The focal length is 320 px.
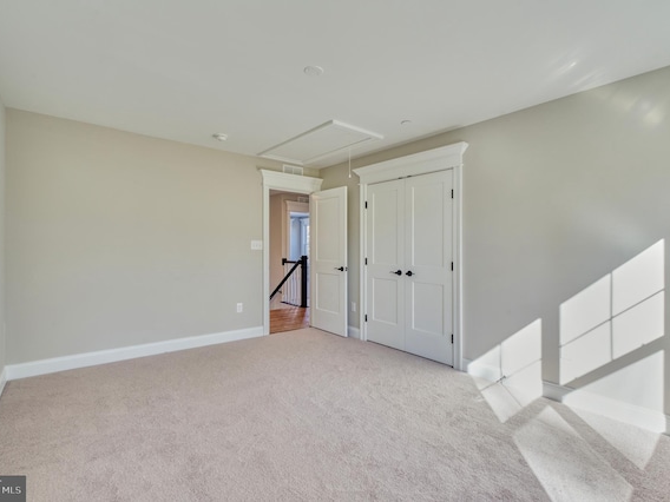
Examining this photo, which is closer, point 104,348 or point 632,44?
point 632,44

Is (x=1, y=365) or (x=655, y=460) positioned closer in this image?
(x=655, y=460)

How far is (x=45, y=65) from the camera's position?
2.23 m

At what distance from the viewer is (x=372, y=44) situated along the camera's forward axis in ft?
6.80

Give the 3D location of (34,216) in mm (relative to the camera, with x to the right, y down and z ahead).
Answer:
(-2937, -340, 3046)

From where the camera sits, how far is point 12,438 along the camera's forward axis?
2032 millimetres

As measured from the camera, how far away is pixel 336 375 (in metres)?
3.25

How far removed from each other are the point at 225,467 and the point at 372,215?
130 inches

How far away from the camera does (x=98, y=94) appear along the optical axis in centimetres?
266

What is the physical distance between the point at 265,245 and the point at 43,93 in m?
2.81

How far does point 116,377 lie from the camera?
3052mm

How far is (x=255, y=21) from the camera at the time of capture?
1.85 metres

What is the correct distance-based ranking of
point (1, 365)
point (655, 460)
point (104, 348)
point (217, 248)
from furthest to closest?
point (217, 248) → point (104, 348) → point (1, 365) → point (655, 460)

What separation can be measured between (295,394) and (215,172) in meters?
2.97

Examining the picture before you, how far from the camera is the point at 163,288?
3.83 metres

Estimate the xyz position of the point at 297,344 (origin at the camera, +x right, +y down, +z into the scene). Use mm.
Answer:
(-497, 1231, 4241)

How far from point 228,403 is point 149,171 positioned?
9.09 feet

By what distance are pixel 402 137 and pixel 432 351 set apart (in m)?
2.51

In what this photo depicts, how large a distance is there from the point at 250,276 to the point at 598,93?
162 inches

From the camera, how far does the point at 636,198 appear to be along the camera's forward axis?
247 cm

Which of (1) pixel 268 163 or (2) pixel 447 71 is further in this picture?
(1) pixel 268 163

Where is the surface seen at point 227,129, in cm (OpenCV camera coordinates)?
(-119, -133, 349)

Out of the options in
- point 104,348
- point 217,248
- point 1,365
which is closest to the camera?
point 1,365
